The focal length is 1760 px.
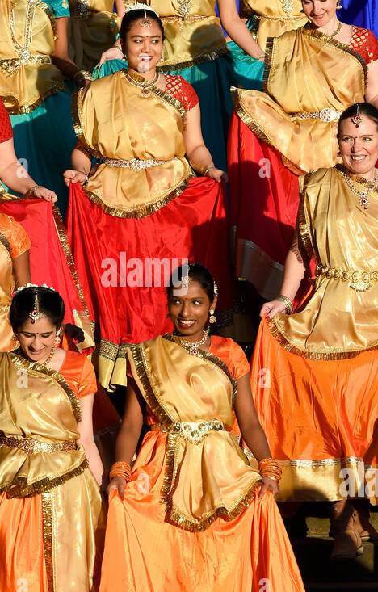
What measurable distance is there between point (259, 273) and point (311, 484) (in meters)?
1.37

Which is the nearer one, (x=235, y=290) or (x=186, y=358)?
(x=186, y=358)

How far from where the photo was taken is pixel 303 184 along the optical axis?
7.74m

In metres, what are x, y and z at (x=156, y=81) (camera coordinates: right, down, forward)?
(-0.16, -1.04, 8.52)

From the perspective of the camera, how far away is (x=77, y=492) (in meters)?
6.47

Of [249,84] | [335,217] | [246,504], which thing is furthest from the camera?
[249,84]

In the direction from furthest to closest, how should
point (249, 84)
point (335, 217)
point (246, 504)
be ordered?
point (249, 84)
point (335, 217)
point (246, 504)

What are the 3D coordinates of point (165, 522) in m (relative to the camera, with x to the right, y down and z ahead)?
(-0.08, 0.83, 6.44)

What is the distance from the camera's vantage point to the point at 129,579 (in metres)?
6.31

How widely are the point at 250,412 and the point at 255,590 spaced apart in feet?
2.37

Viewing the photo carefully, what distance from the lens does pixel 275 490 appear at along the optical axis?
646 centimetres

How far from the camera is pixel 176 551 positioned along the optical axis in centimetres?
641

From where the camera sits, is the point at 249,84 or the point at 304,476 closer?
the point at 304,476

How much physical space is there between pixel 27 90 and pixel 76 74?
0.33 metres

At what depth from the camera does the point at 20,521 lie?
6.38 meters

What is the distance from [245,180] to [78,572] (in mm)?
2741

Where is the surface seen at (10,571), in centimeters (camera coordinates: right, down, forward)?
(-64, 99, 630)

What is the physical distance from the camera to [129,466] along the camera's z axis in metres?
6.53

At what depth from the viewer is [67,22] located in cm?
966

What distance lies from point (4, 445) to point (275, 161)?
2.60 m

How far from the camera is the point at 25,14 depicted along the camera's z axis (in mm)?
9503

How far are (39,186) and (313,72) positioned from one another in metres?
1.51
